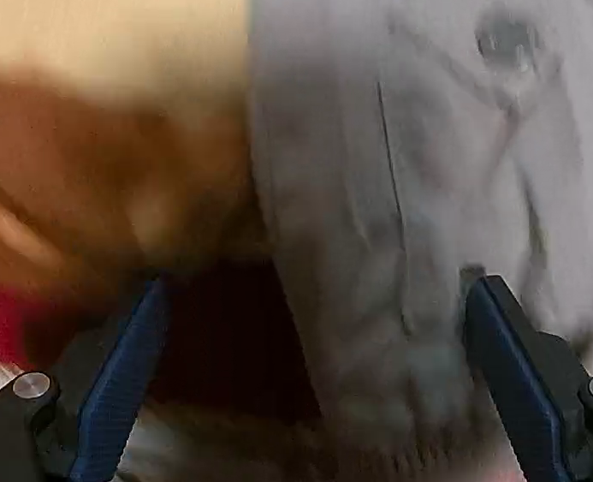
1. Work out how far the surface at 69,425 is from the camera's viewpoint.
Depth: 2.9 inches.
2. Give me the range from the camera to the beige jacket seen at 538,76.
About 5.3 inches.
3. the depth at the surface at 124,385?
Close to 3.6 inches.
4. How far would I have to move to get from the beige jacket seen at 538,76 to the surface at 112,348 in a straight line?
Estimated: 5.1 inches.
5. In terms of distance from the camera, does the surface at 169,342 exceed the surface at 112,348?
yep
